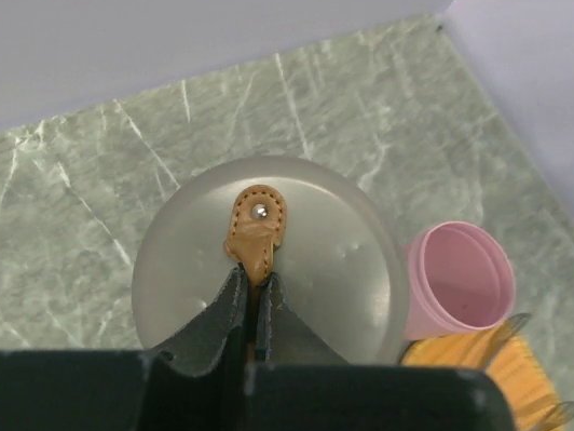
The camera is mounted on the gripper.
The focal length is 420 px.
<question>camera to the surface at (196, 71) longer than camera to the round grey lid at (322, 259)?
[A] No
[B] Yes</question>
<answer>[B]</answer>
<question>What distance is the surface at (561, 245) from the camera at?
[A] 111.3 cm
[B] 66.8 cm
[C] 40.1 cm
[D] 185.5 cm</question>
<answer>[B]</answer>
<question>How far is the surface at (558, 32) from me, looking through this camera?
[A] 13.8 cm
[B] 65.8 cm
[C] 30.1 cm</question>
<answer>[B]</answer>
<question>So how far away from us is the surface at (158, 273) in this picture?
[A] 5.4 cm
[B] 15.3 cm
[C] 9.1 cm</question>
<answer>[B]</answer>
<question>What distance separates the surface at (538, 280) from the camera?
[A] 62.9 cm
[B] 127.8 cm
[C] 259.8 cm</question>
<answer>[A]</answer>
